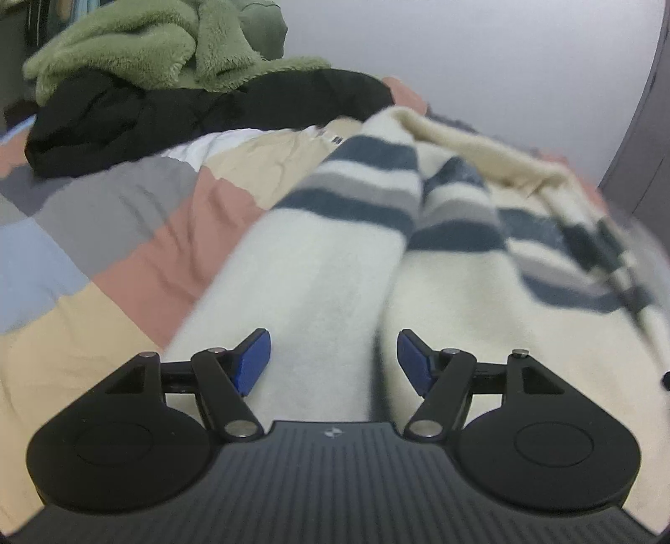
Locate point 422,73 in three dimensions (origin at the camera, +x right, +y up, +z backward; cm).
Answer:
(46.6, 101.2, -137.0)

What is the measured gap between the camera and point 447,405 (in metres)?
0.068

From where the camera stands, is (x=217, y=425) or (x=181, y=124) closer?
(x=217, y=425)

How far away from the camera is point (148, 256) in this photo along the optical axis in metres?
0.232

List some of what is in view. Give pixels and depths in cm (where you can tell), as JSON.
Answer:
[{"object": "patchwork bedcover", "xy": [126, 234], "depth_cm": 24.2}, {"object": "striped sweater", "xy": [335, 259]}]

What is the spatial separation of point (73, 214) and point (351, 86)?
0.469 meters

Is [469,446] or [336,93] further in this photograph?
[336,93]

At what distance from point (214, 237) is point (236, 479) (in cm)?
22.7

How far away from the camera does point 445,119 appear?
0.639 meters

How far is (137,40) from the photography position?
300 millimetres

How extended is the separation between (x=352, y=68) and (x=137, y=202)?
5.153 feet

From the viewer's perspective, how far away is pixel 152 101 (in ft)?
1.061

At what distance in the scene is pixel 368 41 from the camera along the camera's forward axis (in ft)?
4.329

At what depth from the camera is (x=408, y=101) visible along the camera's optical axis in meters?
0.615

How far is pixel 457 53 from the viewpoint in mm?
1241

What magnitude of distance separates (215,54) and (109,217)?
0.308m

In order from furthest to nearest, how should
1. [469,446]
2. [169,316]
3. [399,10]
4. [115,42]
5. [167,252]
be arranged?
1. [399,10]
2. [115,42]
3. [167,252]
4. [169,316]
5. [469,446]

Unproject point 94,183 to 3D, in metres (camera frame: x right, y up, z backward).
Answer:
(-0.280, 0.095, -0.274)
